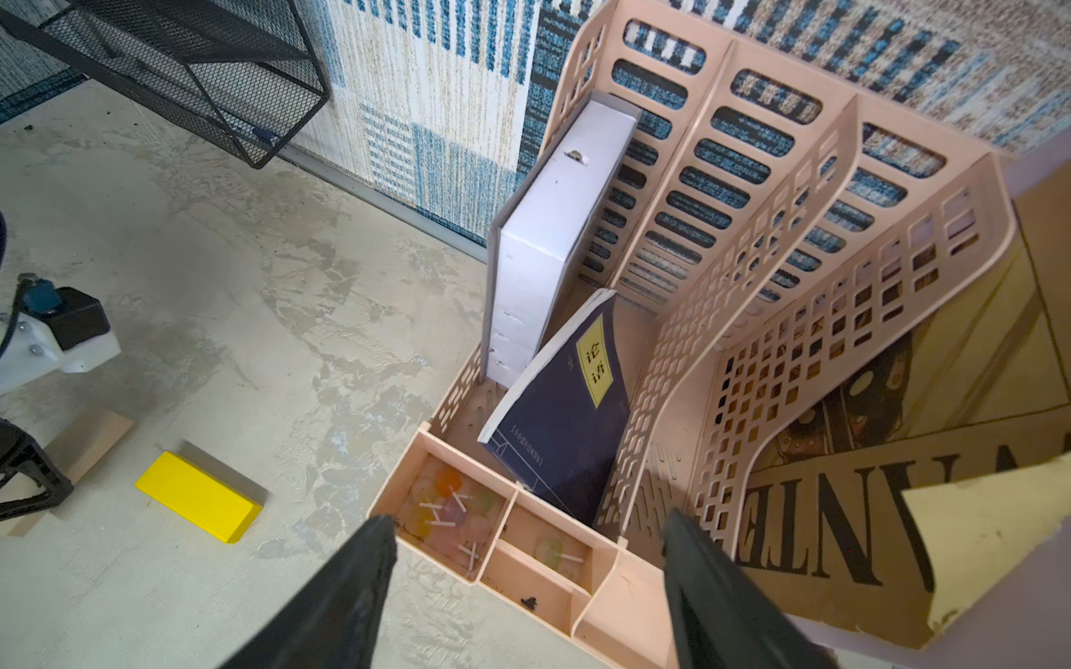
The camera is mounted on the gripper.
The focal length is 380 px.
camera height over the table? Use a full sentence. The camera is 0.378 meters above the table.
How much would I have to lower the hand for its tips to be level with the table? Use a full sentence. The fingertips are 0.272 meters off the table.
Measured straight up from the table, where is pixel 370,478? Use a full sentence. Pixel 370,478 is 0.000 meters above the table.
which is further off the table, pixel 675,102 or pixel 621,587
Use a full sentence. The one that's higher is pixel 675,102.
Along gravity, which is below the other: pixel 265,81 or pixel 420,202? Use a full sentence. The one that's lower is pixel 420,202.
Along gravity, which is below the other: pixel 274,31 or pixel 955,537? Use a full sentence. Of pixel 274,31 and pixel 955,537, pixel 274,31 is lower.
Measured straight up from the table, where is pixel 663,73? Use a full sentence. Relative to the table, the height of pixel 663,73 is 0.242 meters.
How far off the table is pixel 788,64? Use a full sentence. Pixel 788,64 is 0.273 meters above the table.
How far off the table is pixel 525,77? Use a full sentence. Pixel 525,77 is 0.193 meters above the table.
